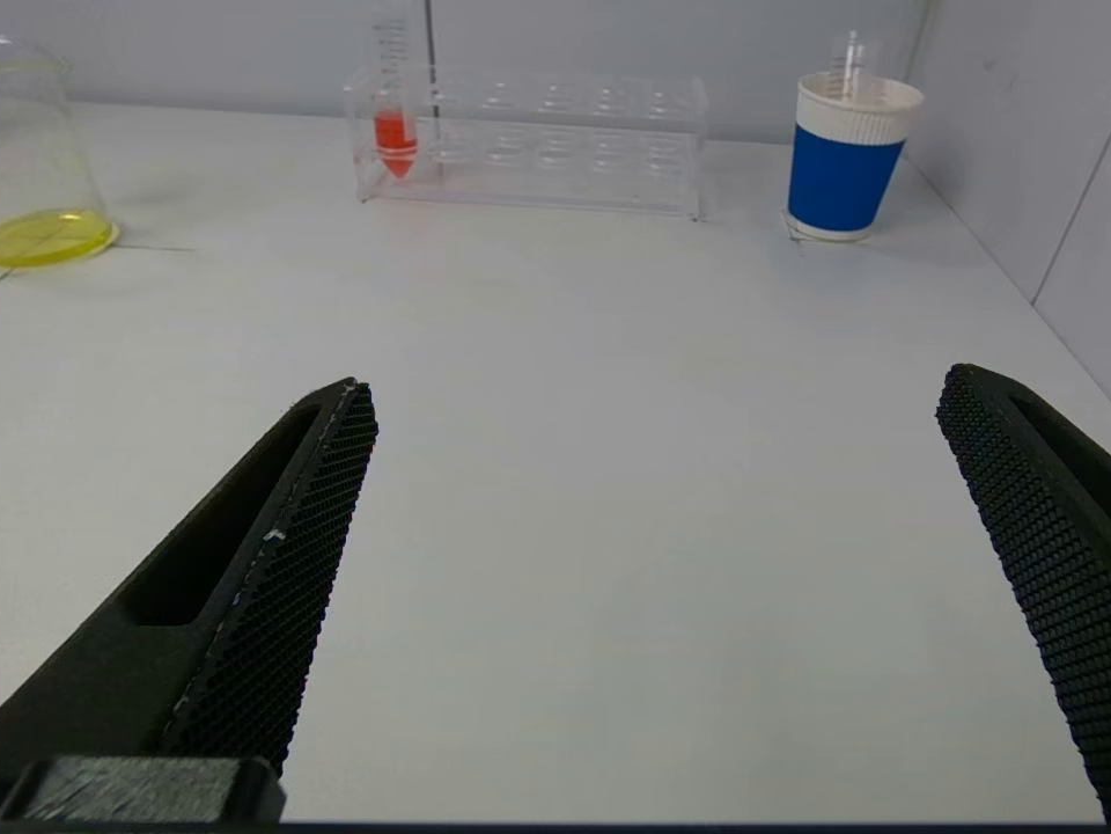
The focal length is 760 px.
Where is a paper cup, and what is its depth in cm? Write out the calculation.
Pixel: (848, 131)
Endpoints: (847, 240), (860, 98)
Size in pixels = √((860 − 847)² + (240 − 98)²) = 143 px
Real size ≈ 8.9 cm
Distance from the camera = focal length × real size ÷ size in pixels = 760 × 8.9 ÷ 143 = 47.3 cm
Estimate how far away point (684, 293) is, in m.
0.437
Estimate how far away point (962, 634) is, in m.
0.261
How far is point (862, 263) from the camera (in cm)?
48.3
